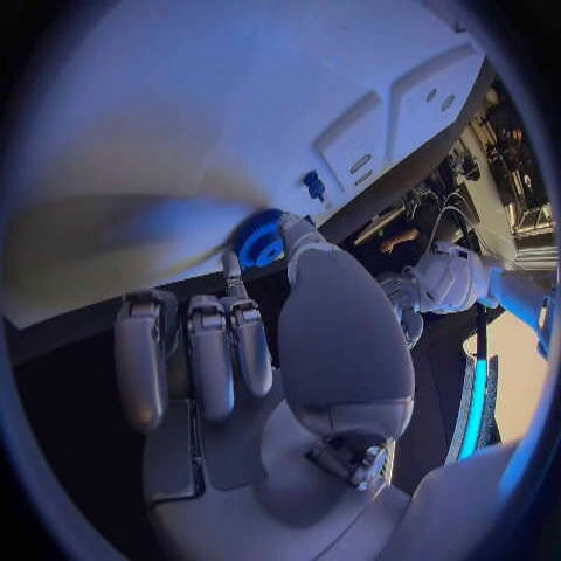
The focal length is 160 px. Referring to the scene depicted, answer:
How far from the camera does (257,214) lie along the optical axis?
0.14 m

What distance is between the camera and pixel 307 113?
0.215ft

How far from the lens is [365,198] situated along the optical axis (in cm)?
25.0

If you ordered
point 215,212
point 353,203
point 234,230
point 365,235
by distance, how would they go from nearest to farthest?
point 215,212 < point 234,230 < point 353,203 < point 365,235

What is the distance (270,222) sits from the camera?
13.3 centimetres

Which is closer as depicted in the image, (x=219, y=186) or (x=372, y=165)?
(x=219, y=186)

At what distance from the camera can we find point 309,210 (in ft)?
0.60

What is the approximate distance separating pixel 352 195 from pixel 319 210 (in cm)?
5.7

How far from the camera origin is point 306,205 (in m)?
0.17

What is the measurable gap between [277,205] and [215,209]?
2.35 inches

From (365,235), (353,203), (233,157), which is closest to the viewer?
(233,157)

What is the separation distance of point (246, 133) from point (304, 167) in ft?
0.20

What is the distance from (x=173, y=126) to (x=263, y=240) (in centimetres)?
10.7

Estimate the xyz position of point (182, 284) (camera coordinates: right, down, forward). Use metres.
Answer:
(-0.118, 0.005, 0.177)

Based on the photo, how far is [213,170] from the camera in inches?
2.76

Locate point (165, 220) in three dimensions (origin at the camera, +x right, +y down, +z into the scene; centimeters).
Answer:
(-6.8, -2.9, 7.9)

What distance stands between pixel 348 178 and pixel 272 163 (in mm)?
91

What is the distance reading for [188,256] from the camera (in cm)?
12.9

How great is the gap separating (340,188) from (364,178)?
0.03 meters

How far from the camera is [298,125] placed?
0.234 feet

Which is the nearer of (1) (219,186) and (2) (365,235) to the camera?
(1) (219,186)

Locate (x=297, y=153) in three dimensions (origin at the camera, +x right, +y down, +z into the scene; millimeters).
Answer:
(14, -68, 92)

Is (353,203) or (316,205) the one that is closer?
(316,205)
